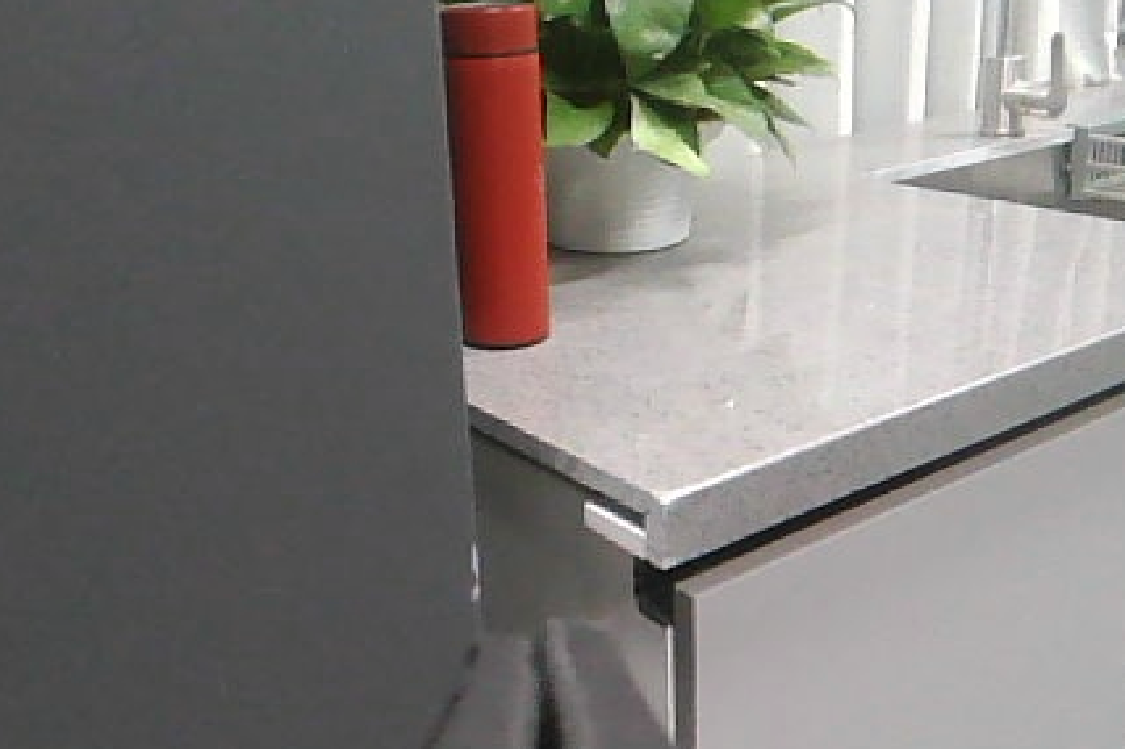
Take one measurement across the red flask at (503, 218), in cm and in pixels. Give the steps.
True size ≈ 24.2 cm
Endpoints: (488, 3), (513, 347)
Size in pixels = sqrt((513 - 488)^2 + (347 - 3)^2) = 345 px
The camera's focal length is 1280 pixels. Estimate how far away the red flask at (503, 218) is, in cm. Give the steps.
Depth = focal length * true size / size in pixels = 1280 * 24.2 / 345 = 89.8 cm
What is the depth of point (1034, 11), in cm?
166.0
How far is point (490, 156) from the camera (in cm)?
87.6
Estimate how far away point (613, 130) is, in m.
1.057
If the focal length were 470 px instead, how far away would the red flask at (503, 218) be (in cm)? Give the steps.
Depth = focal length * true size / size in pixels = 470 * 24.2 / 345 = 33.0 cm
